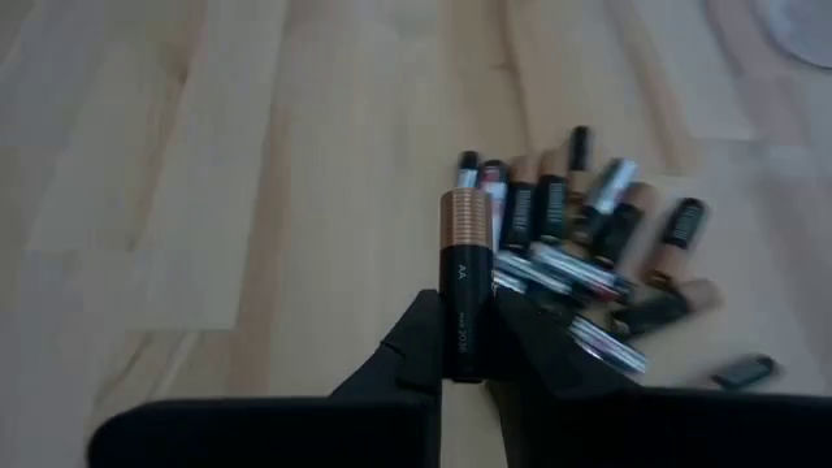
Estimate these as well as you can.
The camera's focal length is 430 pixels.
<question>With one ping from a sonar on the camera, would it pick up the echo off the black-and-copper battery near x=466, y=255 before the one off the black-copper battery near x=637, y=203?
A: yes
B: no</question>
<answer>A</answer>
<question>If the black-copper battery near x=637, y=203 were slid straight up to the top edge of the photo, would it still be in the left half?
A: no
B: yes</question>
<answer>A</answer>
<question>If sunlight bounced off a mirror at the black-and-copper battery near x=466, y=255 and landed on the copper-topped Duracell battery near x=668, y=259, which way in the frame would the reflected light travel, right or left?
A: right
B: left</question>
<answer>A</answer>
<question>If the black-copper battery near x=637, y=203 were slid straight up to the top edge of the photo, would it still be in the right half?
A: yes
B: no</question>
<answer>A</answer>
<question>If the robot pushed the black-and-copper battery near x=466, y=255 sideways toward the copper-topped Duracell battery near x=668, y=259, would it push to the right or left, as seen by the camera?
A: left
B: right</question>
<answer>B</answer>
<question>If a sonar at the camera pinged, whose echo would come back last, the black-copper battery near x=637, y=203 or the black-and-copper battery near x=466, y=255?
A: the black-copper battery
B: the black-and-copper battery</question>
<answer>A</answer>
